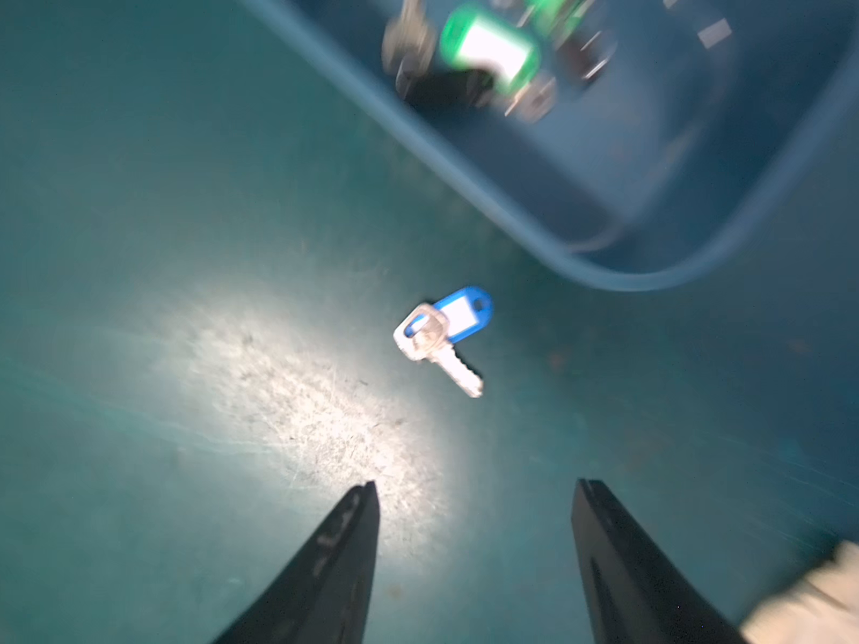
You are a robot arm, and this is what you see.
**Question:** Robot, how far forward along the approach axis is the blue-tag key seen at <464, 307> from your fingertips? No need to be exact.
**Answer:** 0.11 m.

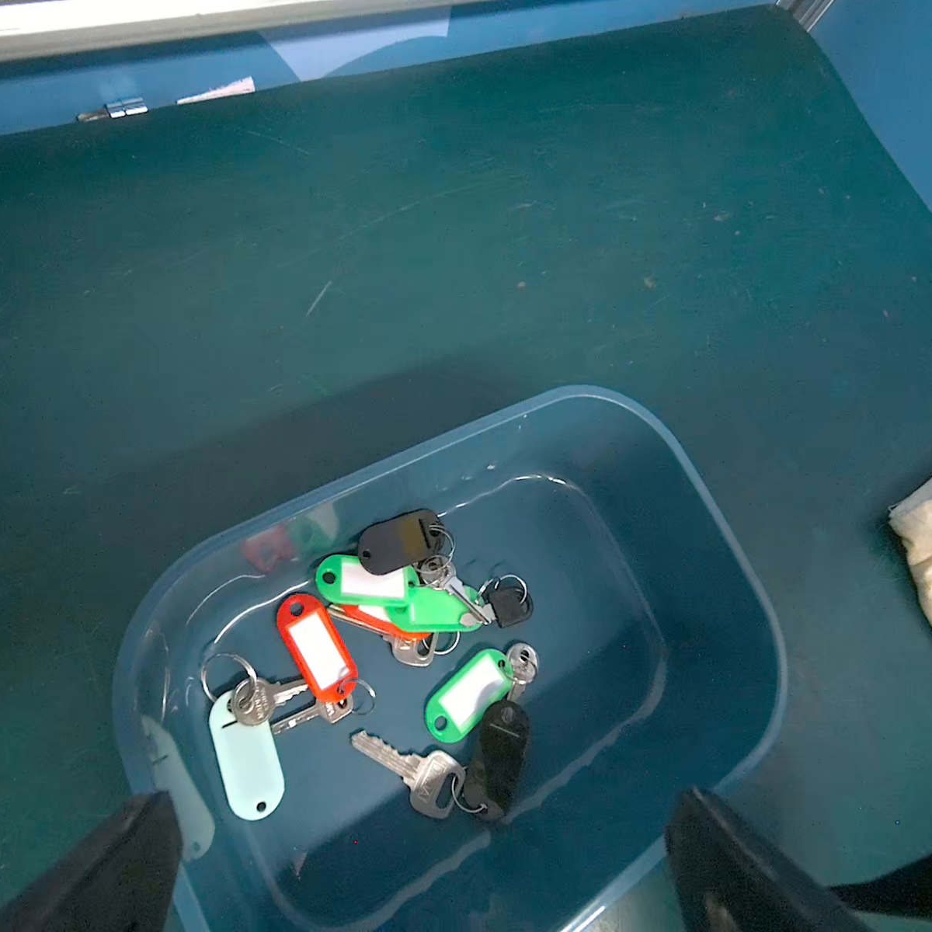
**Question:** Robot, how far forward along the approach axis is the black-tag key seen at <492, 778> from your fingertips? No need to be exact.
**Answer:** 0.09 m.

